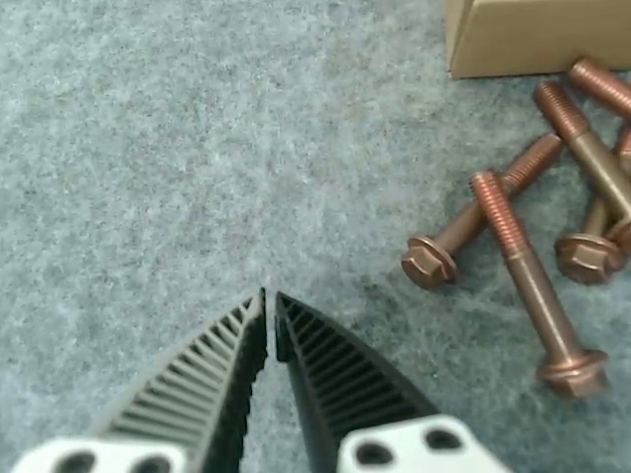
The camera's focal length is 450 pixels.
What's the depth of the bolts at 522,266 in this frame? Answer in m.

0.136 metres

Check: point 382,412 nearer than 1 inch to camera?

No

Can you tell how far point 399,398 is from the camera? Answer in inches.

3.4 inches

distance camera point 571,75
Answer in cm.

16.1 centimetres

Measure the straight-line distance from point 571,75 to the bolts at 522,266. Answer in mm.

76 millimetres

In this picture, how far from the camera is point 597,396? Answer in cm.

13.9 centimetres

